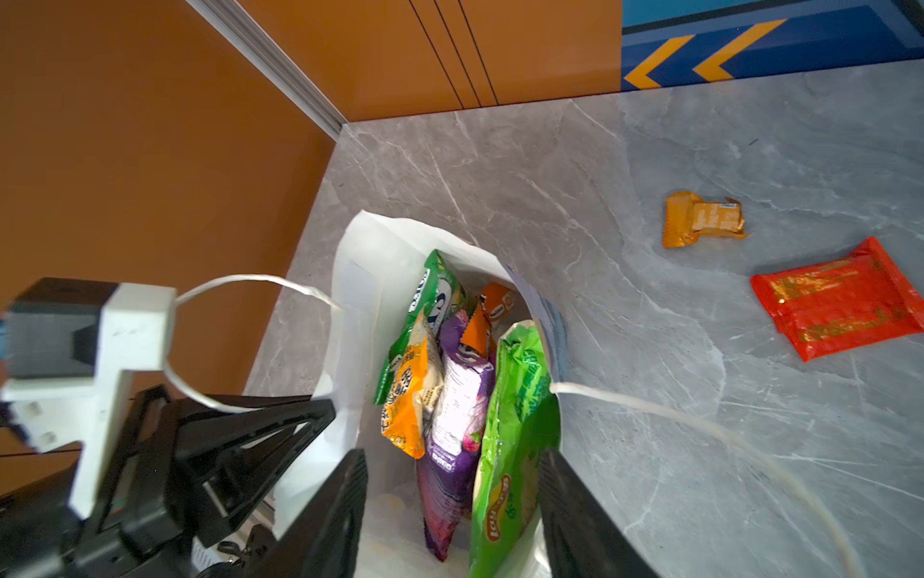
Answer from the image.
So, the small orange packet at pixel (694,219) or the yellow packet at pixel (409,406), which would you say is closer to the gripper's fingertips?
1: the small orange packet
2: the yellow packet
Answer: 2
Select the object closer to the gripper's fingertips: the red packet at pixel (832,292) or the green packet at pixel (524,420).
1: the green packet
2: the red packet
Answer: 1
